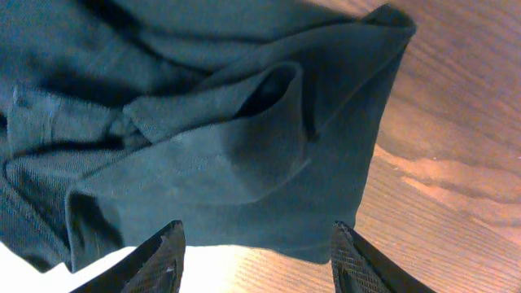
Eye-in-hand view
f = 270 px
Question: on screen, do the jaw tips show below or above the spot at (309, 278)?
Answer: Above.

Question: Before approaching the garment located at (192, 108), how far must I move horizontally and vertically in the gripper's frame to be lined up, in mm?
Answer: 38 millimeters left, 27 millimeters up.

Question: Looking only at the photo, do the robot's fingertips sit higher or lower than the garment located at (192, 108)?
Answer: Lower.

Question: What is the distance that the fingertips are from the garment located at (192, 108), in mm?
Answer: 89 millimeters.

